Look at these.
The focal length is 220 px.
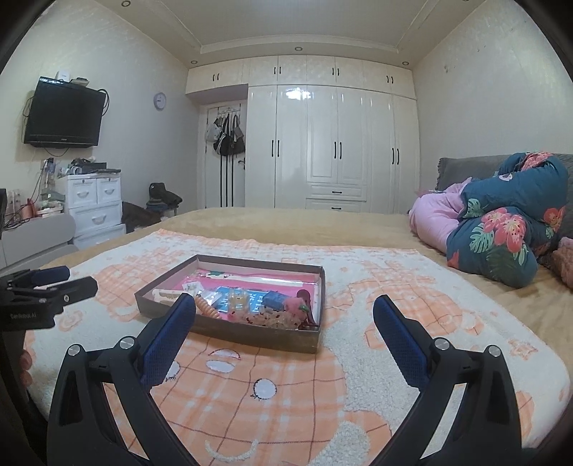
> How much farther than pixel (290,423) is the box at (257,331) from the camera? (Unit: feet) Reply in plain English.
0.4 feet, approximately.
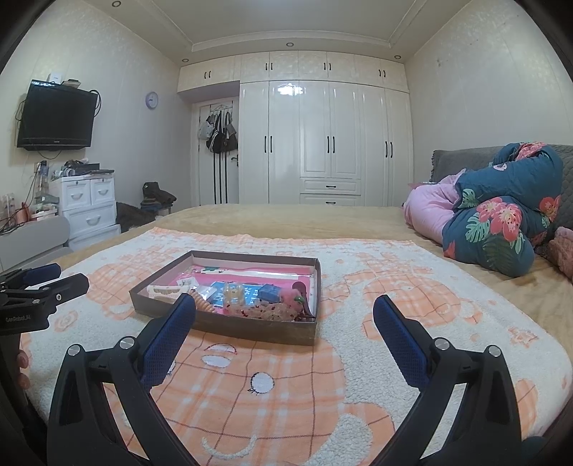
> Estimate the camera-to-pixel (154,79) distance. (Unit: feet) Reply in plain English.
Its depth is about 6.2 feet.
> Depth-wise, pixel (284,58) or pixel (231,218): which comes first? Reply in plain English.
Pixel (231,218).
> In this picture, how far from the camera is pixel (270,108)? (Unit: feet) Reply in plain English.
I'd say 8.2 feet.
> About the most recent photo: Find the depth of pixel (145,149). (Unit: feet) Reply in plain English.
Close to 6.9 feet.
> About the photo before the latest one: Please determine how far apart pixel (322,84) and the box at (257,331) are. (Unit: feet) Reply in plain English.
About 10.0 feet.
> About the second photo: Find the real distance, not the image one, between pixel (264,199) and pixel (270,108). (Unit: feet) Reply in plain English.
Straight line: 4.0 feet.
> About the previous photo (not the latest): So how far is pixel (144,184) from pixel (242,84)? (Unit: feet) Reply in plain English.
About 6.1 feet.
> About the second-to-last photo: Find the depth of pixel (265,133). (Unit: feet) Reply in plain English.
Depth: 8.6 feet.
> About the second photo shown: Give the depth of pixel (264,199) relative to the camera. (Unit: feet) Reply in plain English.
Roughly 9.2 feet.
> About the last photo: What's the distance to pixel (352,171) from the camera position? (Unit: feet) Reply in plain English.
The camera is 8.6 feet from pixel (352,171).
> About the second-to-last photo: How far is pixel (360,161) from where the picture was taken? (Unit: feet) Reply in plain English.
Maybe 8.5 feet.
